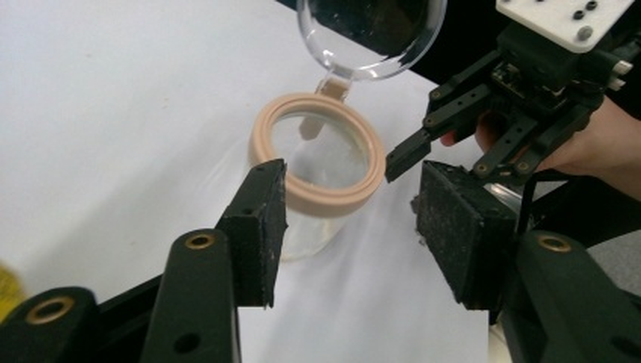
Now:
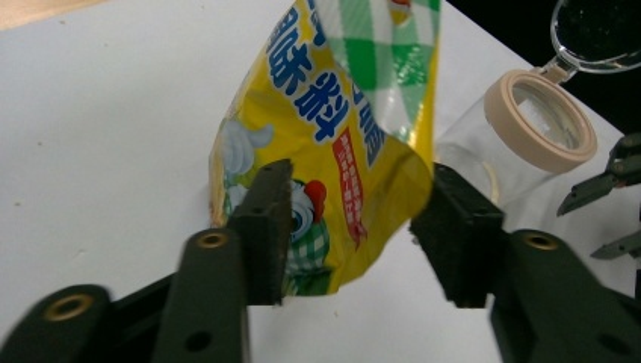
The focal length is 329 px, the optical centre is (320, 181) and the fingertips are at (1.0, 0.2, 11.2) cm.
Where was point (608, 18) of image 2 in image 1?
[365, 18]
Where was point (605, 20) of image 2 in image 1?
[363, 20]
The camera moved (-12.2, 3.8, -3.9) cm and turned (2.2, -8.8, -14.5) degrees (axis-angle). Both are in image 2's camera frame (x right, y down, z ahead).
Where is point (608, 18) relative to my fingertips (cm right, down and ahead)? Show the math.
Same point in image 1: (365, 18)
Lens distortion: small
Without the rotation = (365, 18) rotated by (-2.2, 8.8, 14.5) degrees = (456, 50)
Shift in x = 456 - 608 = -152 px
Pixels from centre = 456 - 320 = 136 px
Depth = (focal length * move right - pixels from centre * move ahead) / shift = (329 * (-12.2) - 136 * (-3.9)) / (-152) = (-4013.8 - (-530.4)) / (-152) = -3483.4 / (-152) = 22.9 cm
Right of the camera: about 20.2 cm
Down from the camera: about -11.4 cm
Offset = (right, down, depth) - fingertips = (20.2, -11.4, 22.9) - (1.0, 0.2, 11.2) = (19.2, -11.6, 11.7) cm
Between the fingers? no
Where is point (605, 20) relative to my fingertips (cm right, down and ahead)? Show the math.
Same point in image 1: (363, 20)
Lens distortion: small
Without the rotation = (363, 20) rotated by (-2.2, 8.8, 14.5) degrees = (453, 52)
Shift in x = 453 - 605 = -152 px
Pixels from centre = 453 - 320 = 133 px
Depth = (focal length * move right - pixels from centre * move ahead) / shift = (329 * (-12.2) - 133 * (-3.9)) / (-152) = (-4013.8 - (-518.7)) / (-152) = -3495.1 / (-152) = 23.0 cm
Right of the camera: about 20.1 cm
Down from the camera: about -11.4 cm
Offset = (right, down, depth) - fingertips = (20.1, -11.4, 23.0) - (1.0, 0.2, 11.2) = (19.1, -11.6, 11.8) cm
Between the fingers? no
